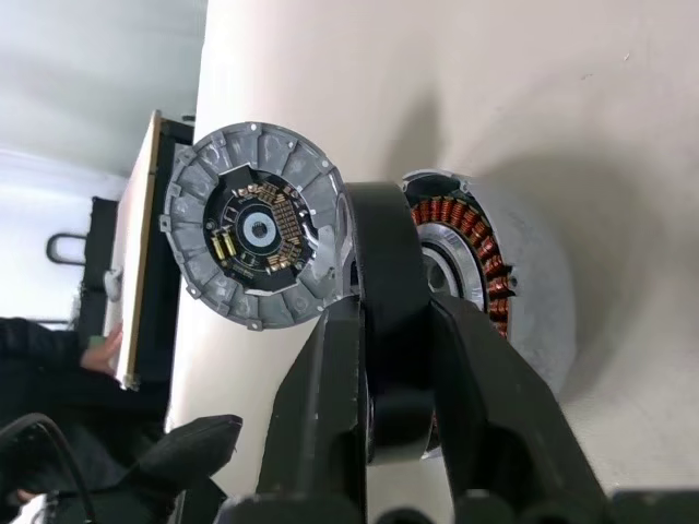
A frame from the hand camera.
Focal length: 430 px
the spot at pixel 306,261 depth (from camera): 167 millimeters
spatial distance the spot at pixel 547,63 to the spot at pixel 306,261: 112 millimeters
the spot at pixel 485,111 depth: 171 millimeters
camera proximity the spot at pixel 643,436 vs the spot at pixel 417,405: the spot at pixel 417,405
